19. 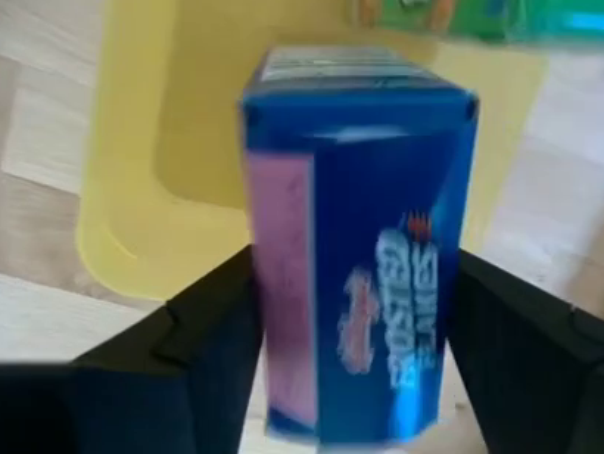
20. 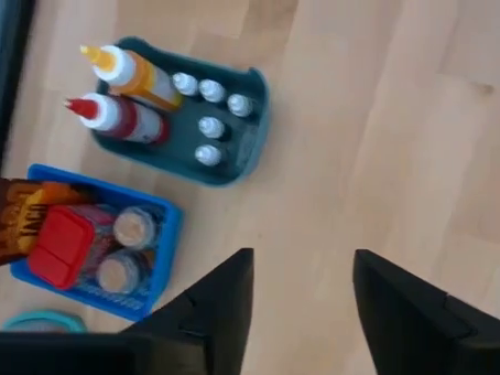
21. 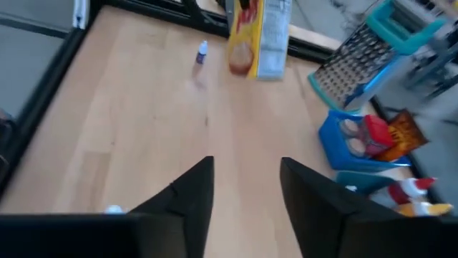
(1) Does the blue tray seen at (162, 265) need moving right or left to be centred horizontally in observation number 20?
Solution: right
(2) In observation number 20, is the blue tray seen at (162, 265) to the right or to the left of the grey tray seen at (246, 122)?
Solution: left
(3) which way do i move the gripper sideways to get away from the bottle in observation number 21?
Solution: left
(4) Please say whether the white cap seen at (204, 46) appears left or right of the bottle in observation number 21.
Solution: left
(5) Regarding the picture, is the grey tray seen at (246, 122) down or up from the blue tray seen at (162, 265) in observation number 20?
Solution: up
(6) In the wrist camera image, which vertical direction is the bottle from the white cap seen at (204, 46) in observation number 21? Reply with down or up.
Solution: down
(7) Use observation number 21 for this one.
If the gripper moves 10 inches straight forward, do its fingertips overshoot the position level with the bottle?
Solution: yes
